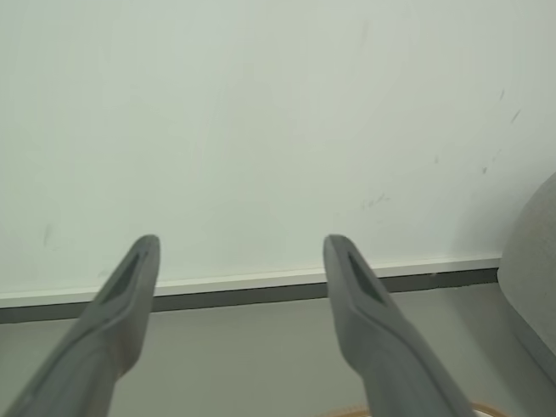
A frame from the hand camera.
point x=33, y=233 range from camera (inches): 25.6
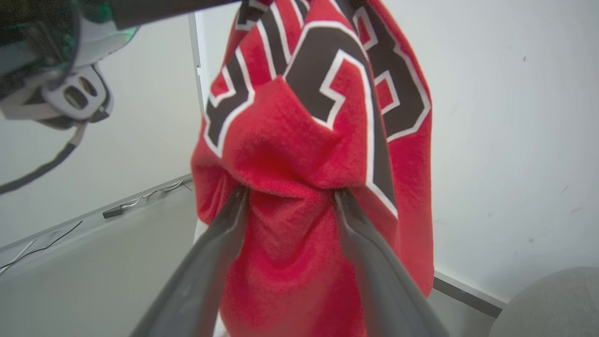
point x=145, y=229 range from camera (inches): 31.2
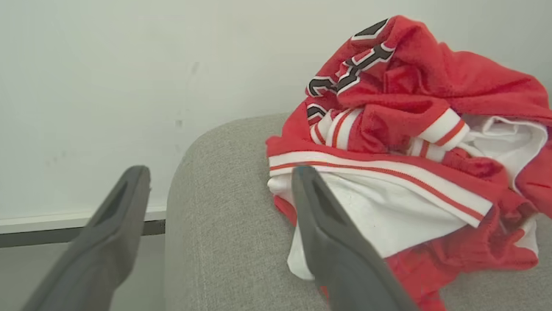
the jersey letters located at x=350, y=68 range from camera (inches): 10.2
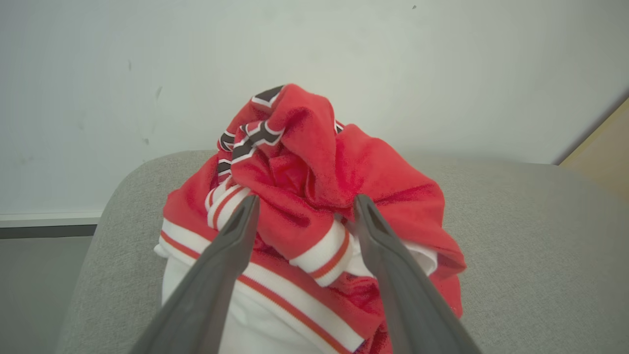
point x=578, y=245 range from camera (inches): 10.3
